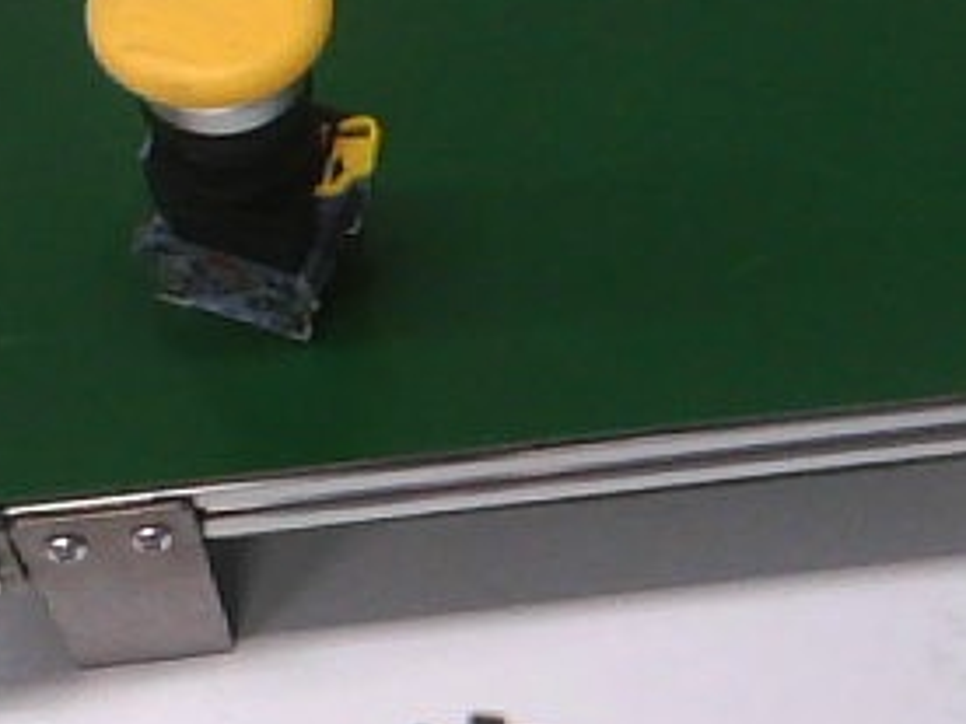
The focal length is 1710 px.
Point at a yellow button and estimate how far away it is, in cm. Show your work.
Pixel: (211, 8)
Edge pixels: (89, 8), (330, 8)
Span in pixels = 330 − 89 = 241 px
Physical span ≈ 3.8 cm
Depth = focal length × physical span / span in pixels = 1710 × 3.8 / 241 = 27.0 cm
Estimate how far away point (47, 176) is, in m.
0.342
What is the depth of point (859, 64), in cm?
35.4
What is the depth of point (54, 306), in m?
0.328
